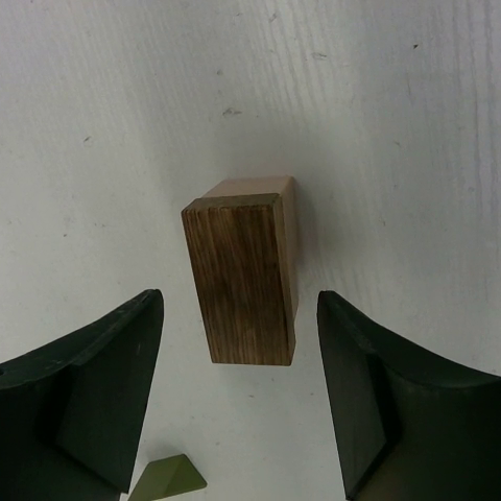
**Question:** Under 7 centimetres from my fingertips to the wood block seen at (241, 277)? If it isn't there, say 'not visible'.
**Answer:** yes

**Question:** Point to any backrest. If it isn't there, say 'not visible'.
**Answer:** not visible

